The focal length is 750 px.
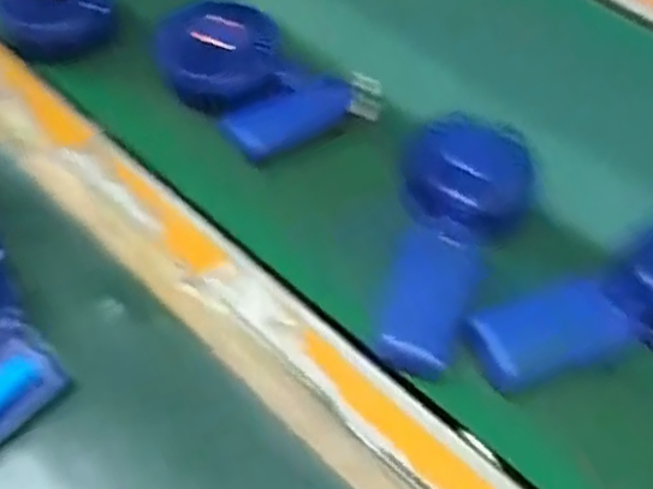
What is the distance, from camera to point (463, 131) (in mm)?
474

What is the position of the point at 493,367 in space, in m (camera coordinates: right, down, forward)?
(0.089, 0.065, 0.404)

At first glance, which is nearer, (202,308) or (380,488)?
(380,488)

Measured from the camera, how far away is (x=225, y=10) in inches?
20.76

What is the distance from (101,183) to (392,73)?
361 millimetres

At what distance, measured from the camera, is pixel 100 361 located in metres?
0.412

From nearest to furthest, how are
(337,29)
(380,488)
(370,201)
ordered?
(380,488)
(370,201)
(337,29)

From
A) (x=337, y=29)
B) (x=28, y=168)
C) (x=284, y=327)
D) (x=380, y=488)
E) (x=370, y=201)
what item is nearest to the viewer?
(x=380, y=488)

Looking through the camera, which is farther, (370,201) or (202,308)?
(370,201)

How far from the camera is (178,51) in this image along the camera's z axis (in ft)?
1.718

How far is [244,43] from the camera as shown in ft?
1.732

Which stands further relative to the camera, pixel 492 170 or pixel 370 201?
pixel 370 201

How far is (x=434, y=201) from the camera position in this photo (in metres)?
0.479

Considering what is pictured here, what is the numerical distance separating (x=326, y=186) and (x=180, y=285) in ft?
0.651

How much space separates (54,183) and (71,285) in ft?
0.249

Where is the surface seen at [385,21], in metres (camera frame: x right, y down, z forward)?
(0.058, -0.221, 0.734)

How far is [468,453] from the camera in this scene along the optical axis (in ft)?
1.312

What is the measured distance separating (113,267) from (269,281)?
0.304 feet

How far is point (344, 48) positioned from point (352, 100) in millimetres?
256

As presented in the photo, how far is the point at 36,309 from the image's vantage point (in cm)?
43.3

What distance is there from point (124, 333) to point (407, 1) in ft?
1.509

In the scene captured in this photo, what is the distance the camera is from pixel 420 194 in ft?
1.619

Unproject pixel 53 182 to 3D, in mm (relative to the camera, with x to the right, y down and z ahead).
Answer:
(-173, -40, 477)
